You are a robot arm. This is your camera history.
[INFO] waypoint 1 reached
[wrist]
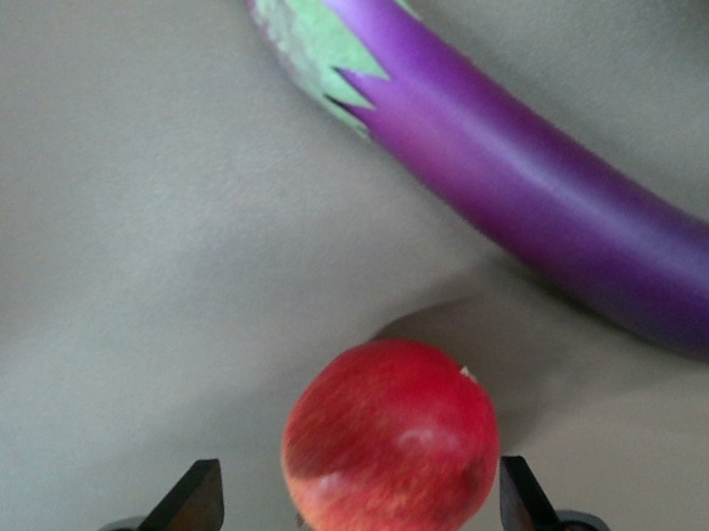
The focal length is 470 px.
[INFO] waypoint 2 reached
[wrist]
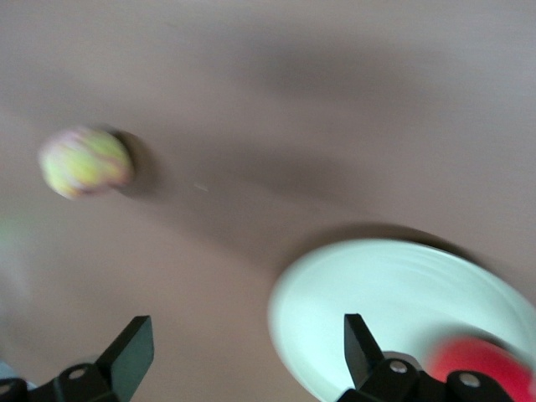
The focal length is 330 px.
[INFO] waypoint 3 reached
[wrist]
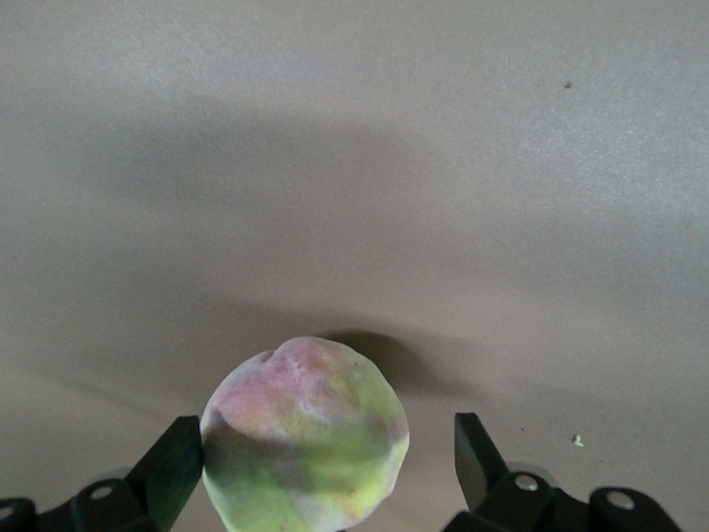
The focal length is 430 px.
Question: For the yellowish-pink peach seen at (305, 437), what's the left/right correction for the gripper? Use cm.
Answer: left 0.6 centimetres

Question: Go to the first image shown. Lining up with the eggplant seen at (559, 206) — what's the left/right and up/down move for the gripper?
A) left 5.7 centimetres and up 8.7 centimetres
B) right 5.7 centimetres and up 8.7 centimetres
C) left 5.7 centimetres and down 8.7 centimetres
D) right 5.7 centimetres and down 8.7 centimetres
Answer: B

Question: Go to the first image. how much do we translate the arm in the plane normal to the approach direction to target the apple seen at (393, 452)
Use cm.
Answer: right 1.1 centimetres and up 1.4 centimetres

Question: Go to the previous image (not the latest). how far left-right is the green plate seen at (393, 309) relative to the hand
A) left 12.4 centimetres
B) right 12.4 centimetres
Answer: B

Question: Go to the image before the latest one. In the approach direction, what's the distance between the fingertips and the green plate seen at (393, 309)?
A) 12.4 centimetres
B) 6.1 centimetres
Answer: A

